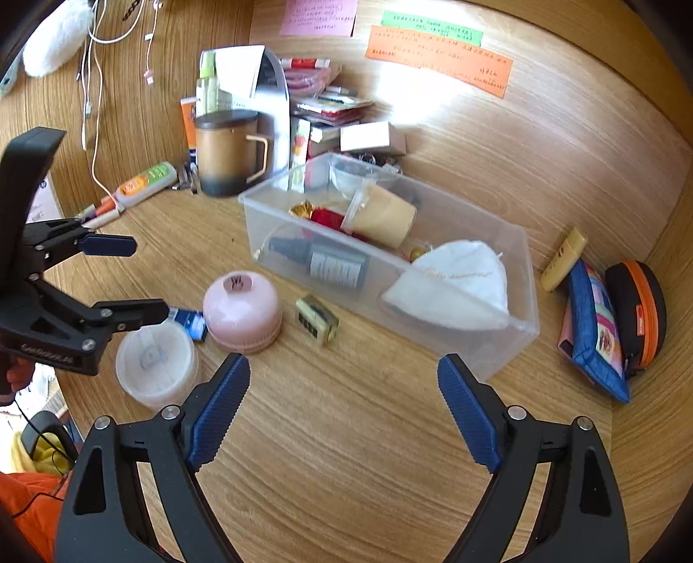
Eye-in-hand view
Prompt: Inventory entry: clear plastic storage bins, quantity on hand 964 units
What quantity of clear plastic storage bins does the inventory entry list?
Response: The entry lists 964 units.

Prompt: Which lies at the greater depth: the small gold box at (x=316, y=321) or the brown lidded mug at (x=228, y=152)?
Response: The brown lidded mug

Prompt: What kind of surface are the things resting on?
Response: They are resting on a wood-grain tabletop.

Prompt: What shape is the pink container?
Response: Round, with a domed top

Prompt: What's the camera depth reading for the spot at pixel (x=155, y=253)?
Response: 24.8 centimetres

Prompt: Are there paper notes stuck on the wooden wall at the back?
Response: Yes, there are colored paper notes stuck on the wall.

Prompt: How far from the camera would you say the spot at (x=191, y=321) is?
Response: 19.2 centimetres

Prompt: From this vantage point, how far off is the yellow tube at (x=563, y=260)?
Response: 26.7 centimetres

